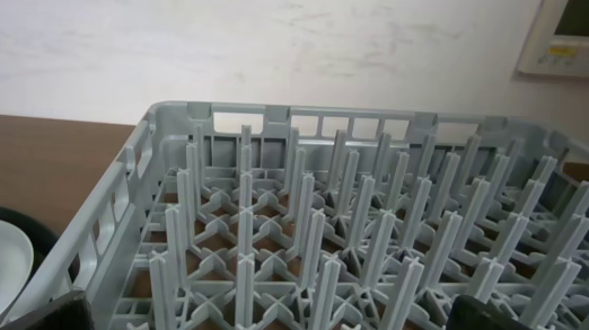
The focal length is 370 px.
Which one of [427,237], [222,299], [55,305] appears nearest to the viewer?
[55,305]

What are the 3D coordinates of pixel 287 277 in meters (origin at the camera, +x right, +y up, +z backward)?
(-0.007, -0.098, -0.316)

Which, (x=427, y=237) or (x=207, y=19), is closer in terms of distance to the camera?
(x=427, y=237)

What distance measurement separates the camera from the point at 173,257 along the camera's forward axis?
27.6cm

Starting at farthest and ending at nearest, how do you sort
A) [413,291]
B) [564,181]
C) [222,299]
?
1. [564,181]
2. [222,299]
3. [413,291]

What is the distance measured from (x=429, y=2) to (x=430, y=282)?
41.2 centimetres

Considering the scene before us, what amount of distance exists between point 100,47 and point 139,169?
329mm

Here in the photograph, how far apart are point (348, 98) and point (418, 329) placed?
1.306ft

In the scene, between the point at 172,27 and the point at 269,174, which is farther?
the point at 172,27

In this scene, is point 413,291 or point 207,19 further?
point 207,19

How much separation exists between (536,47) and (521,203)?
1.045 ft

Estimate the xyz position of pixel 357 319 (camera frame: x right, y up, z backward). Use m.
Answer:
(0.048, -0.119, -0.282)

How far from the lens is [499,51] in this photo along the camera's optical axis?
0.590 metres

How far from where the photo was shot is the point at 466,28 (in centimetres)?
57.1

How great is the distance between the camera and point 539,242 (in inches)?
15.62

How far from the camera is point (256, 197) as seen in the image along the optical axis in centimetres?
41.7

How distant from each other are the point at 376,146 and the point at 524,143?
0.663ft

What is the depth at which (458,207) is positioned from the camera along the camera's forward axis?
17.49 inches

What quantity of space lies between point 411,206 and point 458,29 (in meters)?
0.343

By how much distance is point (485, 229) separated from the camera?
1.366ft

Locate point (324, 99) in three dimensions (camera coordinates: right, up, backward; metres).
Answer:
(0.047, 0.106, -0.608)

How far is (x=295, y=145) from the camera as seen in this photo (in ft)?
1.469

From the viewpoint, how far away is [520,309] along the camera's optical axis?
317 mm
